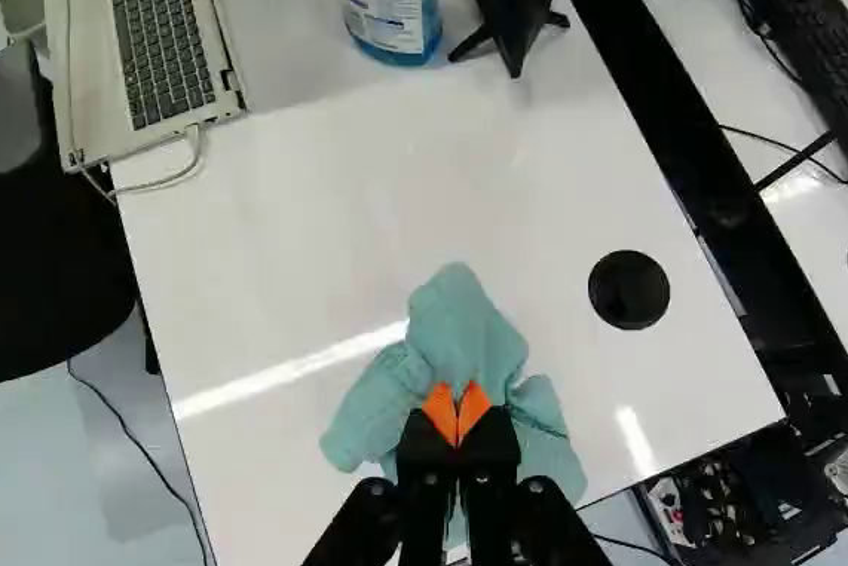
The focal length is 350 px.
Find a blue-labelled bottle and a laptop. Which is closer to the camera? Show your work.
Blue-labelled bottle: pixel (389, 14), depth ≈ 36.5 cm
Laptop: pixel (161, 54), depth ≈ 41.4 cm
Comparison: 36.5 < 41.4
Closer: blue-labelled bottle
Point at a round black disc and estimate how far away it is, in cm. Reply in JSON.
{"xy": [627, 290], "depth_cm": 38.8}
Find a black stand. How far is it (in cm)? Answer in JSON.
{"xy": [516, 9], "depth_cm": 32.9}
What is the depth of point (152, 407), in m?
1.13
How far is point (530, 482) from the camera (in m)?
0.13
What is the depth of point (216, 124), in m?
0.41
